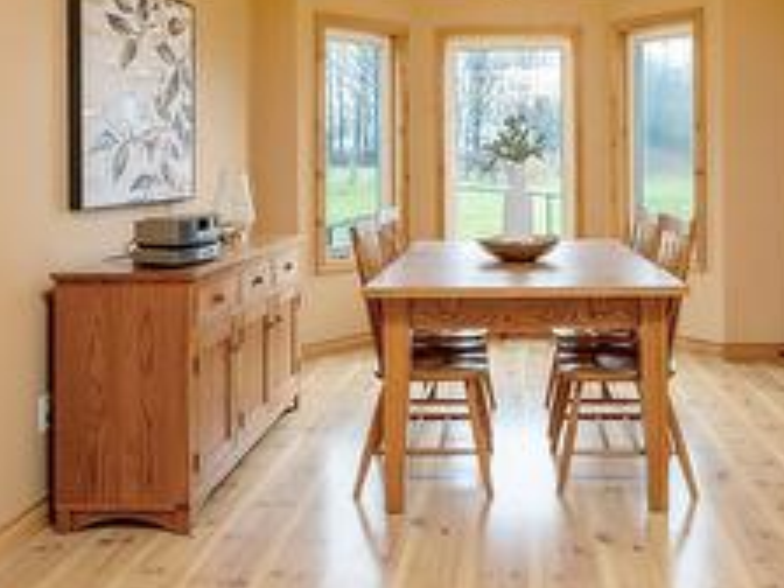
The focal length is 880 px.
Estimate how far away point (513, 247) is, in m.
3.542
